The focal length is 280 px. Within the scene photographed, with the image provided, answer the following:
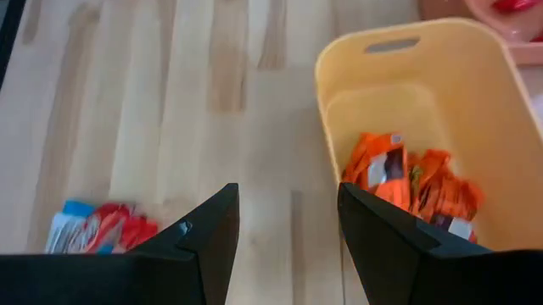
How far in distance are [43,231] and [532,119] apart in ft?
1.36

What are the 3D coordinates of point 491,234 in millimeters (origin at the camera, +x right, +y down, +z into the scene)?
(183, 69, 226)

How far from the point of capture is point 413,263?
2.44 inches

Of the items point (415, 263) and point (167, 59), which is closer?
point (415, 263)

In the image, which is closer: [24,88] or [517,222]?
[517,222]

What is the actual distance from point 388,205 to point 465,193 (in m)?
0.21

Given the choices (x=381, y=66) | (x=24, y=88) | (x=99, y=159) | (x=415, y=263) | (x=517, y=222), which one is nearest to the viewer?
(x=415, y=263)

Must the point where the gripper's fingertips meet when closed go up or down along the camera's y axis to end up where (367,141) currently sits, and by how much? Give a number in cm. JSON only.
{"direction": "up", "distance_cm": 2.7}

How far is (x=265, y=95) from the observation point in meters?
0.29

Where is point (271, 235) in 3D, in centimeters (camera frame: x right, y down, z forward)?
(0.1, 7.7, 25.3)

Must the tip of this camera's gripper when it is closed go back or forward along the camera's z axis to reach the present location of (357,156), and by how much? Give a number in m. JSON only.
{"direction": "forward", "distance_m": 0.132}

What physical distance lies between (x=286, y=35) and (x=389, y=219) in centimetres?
27.8

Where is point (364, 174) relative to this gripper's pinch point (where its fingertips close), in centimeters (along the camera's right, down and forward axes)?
(6.6, 0.1, 11.5)

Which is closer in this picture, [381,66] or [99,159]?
[381,66]

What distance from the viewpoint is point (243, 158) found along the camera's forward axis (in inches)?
10.76

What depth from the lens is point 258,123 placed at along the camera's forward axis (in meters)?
0.28

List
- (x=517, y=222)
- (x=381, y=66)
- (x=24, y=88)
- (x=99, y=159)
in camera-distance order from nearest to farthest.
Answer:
1. (x=517, y=222)
2. (x=381, y=66)
3. (x=99, y=159)
4. (x=24, y=88)

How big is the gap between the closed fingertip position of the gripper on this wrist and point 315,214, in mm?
156

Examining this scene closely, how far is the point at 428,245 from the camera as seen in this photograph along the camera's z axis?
6.1 centimetres

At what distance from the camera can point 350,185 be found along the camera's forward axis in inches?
4.08

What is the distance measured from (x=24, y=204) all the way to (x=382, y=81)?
1.226 ft

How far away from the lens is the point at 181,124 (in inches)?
11.24

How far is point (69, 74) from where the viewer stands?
1.008ft

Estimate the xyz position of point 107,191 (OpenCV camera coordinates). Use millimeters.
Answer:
(-159, 40, 269)

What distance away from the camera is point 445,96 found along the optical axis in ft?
0.86

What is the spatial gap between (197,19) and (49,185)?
9.34 inches

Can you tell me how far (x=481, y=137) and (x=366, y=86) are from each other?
0.11m
